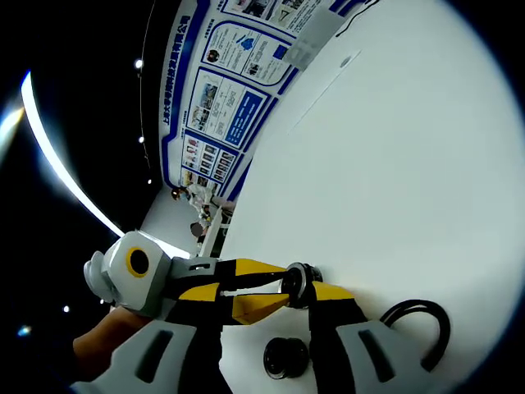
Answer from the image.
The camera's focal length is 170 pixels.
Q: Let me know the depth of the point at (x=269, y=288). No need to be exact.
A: 21 centimetres
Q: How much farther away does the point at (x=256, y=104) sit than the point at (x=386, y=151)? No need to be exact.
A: 193 centimetres
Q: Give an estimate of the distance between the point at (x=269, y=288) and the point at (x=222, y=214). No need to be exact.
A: 202 centimetres
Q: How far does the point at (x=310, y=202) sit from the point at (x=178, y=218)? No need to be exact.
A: 439 centimetres
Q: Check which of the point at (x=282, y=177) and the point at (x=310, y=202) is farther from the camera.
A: the point at (x=282, y=177)
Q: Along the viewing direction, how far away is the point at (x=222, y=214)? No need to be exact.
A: 215 centimetres
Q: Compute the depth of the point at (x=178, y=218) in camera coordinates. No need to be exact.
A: 396 centimetres
